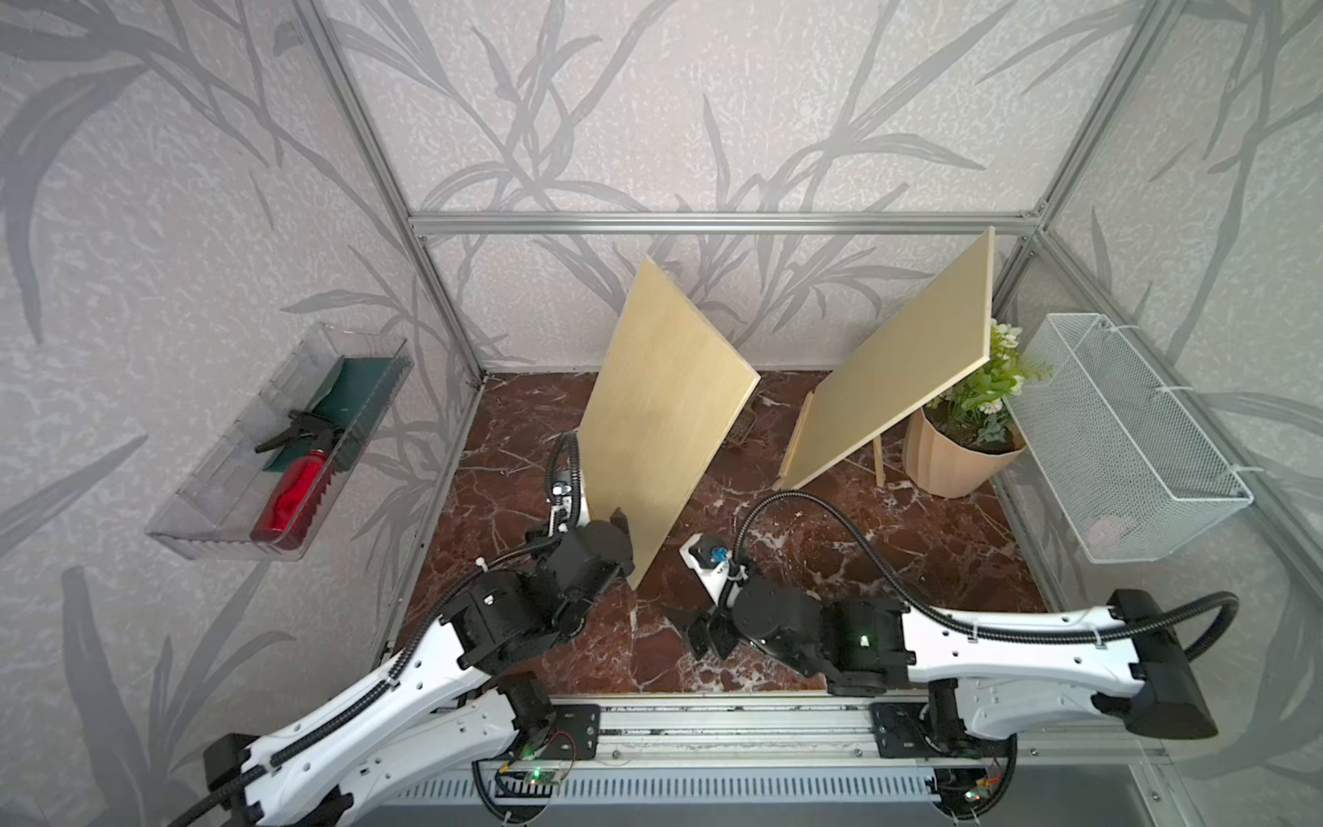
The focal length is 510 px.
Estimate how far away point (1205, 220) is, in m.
0.679
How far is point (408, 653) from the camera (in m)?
0.451
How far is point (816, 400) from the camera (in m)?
1.070
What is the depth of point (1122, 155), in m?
0.809
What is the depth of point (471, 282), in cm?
107.7
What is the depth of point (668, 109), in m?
0.834
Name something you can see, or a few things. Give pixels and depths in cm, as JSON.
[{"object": "pink item in basket", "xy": [1100, 533], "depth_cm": 73.1}, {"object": "beige ribbed flower pot", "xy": [938, 463], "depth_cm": 92.4}, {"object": "red spray bottle", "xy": [288, 515], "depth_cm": 57.1}, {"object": "white wire mesh basket", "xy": [1123, 450], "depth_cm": 65.1}, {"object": "green white-flowered plant", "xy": [977, 411], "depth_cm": 94.2}, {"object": "aluminium frame rails", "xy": [1141, 350], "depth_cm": 74.2}]
